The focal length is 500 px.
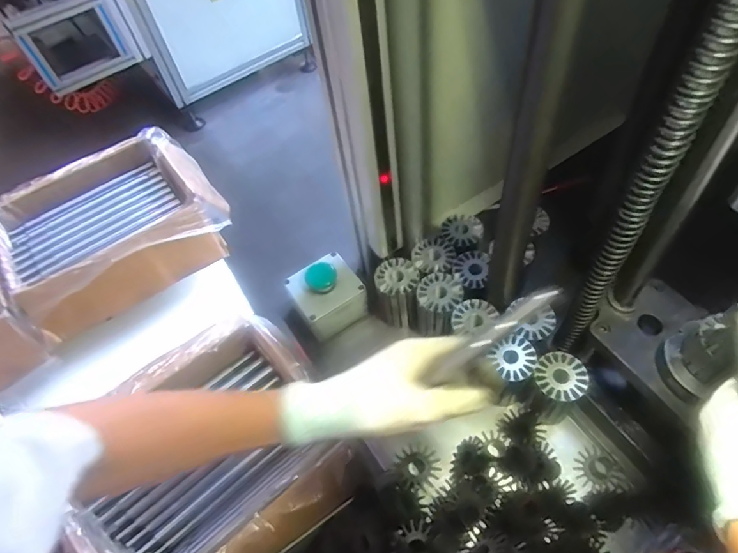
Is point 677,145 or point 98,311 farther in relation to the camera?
point 98,311

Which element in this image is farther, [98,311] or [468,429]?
[98,311]

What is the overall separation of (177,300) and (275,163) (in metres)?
1.387

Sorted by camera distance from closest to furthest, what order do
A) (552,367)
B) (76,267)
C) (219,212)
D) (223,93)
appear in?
1. (552,367)
2. (76,267)
3. (219,212)
4. (223,93)

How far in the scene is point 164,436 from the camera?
378mm

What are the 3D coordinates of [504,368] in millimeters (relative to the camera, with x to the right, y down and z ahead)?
(144, 98, 523)

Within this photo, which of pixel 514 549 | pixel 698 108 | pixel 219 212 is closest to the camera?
pixel 698 108

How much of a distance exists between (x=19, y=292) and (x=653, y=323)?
806 mm

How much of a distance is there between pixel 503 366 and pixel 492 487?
0.125m

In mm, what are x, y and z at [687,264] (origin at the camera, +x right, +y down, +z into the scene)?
(527, -19, 799)

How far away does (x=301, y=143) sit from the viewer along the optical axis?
2126 mm

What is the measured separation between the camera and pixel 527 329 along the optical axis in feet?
1.779

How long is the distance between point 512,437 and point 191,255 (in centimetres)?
55.2

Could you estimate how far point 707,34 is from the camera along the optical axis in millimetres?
259

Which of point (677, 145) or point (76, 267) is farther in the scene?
point (76, 267)

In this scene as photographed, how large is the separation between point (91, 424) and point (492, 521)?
0.369 meters

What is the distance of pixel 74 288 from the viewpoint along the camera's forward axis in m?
0.753

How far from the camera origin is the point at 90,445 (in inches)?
14.25

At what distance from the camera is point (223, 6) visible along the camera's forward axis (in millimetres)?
2427

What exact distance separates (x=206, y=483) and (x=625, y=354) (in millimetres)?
508

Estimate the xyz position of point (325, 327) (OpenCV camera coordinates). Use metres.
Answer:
(-0.054, 0.065, 0.640)

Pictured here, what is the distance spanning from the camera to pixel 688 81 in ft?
0.924

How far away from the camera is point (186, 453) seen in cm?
38.7
